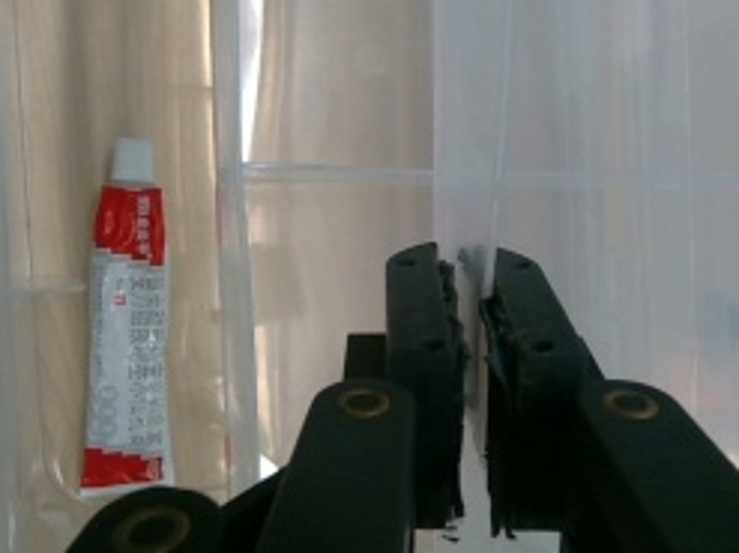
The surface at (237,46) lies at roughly 0.267 metres from the camera.
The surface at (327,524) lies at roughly 0.056 metres from the camera.
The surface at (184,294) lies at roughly 0.265 metres from the camera.
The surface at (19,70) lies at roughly 0.238 metres from the camera.
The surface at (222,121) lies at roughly 0.266 metres from the camera.
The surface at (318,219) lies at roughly 0.277 metres from the camera.
